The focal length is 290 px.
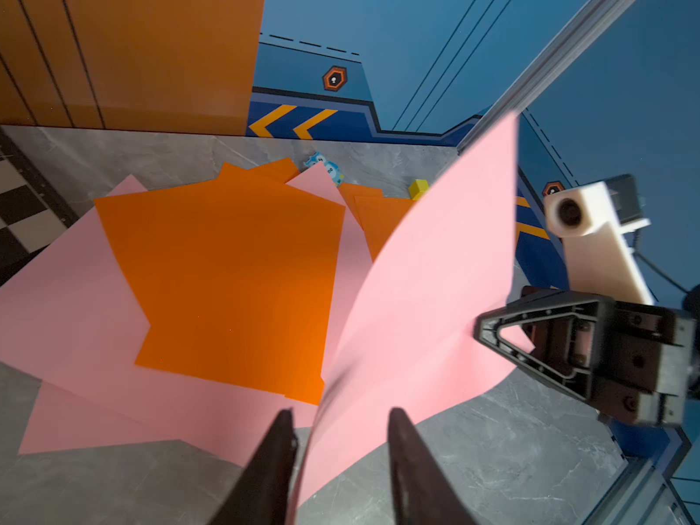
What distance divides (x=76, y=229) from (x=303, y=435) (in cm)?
33.0

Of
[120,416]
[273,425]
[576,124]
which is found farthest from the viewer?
[576,124]

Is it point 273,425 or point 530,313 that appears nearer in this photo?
point 273,425

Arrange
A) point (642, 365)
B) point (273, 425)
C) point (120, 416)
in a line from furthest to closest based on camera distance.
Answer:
point (120, 416)
point (642, 365)
point (273, 425)

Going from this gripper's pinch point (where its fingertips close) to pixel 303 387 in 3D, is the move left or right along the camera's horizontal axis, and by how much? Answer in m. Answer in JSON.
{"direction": "left", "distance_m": 0.057}

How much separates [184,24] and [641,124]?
74.6 centimetres

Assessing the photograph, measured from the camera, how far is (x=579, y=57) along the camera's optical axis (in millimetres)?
595

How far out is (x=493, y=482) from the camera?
1.421ft

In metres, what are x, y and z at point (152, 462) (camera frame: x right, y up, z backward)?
(-0.194, -0.184, -0.287)

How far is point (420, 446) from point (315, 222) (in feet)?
1.414

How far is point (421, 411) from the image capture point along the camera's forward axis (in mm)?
200

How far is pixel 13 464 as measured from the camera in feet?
0.816

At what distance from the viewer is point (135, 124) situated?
0.430 meters

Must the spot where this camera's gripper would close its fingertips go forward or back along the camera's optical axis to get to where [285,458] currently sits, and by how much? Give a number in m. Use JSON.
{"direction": "back", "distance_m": 0.023}

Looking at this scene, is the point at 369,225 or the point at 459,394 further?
the point at 369,225

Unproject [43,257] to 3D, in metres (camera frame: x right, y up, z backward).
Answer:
(-0.300, 0.004, -0.280)

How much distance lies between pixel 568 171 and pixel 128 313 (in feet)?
2.683

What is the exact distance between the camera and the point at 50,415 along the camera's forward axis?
27.0 centimetres

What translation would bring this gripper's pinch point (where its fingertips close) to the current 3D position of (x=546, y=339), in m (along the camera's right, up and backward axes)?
(0.149, -0.005, -0.128)

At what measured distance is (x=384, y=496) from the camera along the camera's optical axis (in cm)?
36.4

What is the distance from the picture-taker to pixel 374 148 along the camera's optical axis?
635 mm

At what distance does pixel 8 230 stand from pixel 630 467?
98.1 centimetres

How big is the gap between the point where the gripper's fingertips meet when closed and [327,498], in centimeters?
31.6

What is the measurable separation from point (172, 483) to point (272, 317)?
0.185 meters

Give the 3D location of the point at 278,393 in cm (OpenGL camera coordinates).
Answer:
(-8.8, -15.0, -35.9)

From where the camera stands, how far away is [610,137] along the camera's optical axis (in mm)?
573

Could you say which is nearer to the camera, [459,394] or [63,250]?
[459,394]
